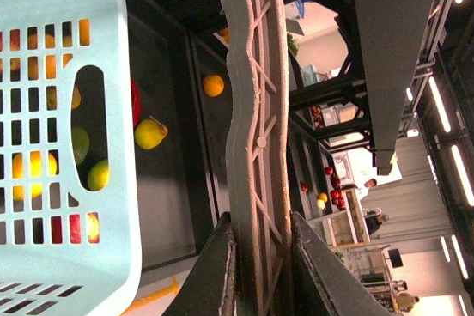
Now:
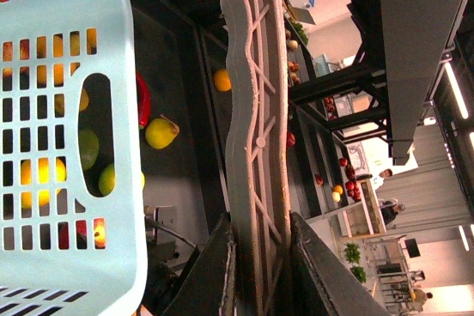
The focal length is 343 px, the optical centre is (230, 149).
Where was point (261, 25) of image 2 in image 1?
moved
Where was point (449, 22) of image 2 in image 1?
[421, 36]
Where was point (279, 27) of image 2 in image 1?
moved
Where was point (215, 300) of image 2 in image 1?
on the gripper
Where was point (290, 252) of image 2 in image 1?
on the gripper
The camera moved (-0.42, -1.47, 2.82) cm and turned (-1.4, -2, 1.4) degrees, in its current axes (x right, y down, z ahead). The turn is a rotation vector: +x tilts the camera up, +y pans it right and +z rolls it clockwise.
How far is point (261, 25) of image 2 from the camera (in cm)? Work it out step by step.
In image 1: it moved, so can't triangulate
Depth by eye: about 9.9 cm
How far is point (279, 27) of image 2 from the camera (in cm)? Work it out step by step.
In image 1: it moved, so can't triangulate
Depth by eye: about 9.9 cm
